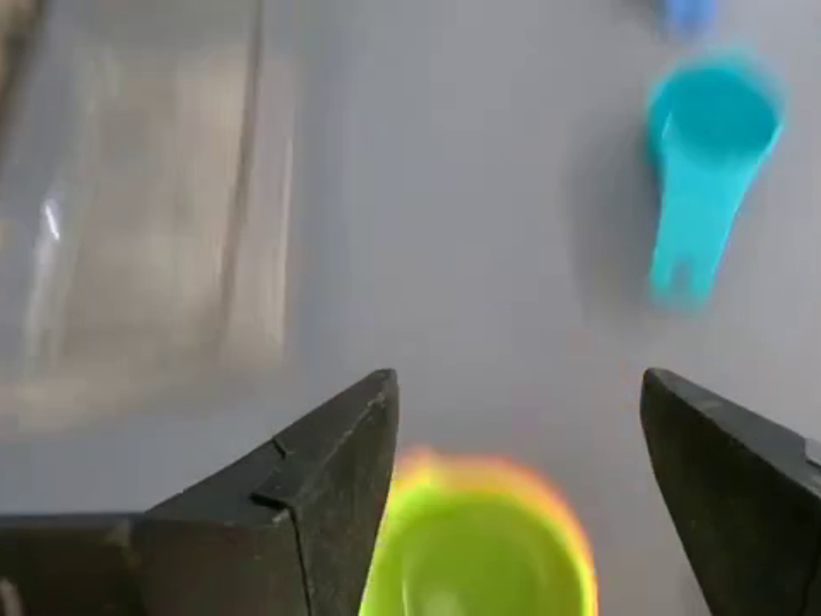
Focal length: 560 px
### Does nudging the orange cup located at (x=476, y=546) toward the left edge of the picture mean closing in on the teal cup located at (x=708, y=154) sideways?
no

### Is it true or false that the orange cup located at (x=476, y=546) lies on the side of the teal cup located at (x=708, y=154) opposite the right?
true

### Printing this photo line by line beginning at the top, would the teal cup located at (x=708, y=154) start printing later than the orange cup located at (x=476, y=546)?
no

